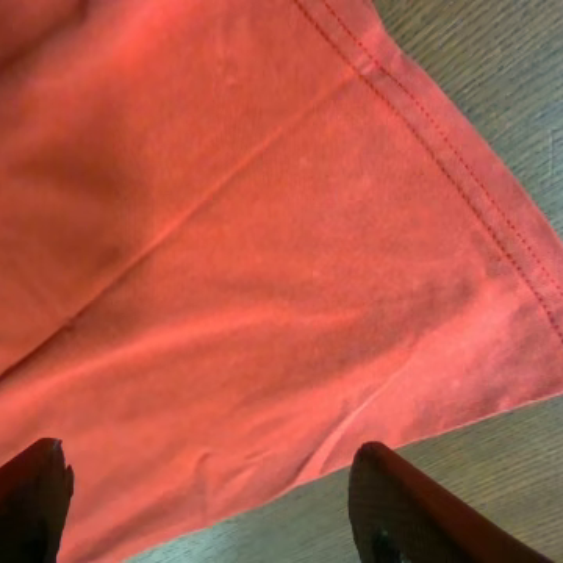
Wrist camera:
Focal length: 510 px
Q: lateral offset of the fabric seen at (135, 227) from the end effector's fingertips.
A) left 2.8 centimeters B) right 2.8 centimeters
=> A) left 2.8 centimeters
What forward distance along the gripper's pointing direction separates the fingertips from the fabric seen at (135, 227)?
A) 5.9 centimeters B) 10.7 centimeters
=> B) 10.7 centimeters
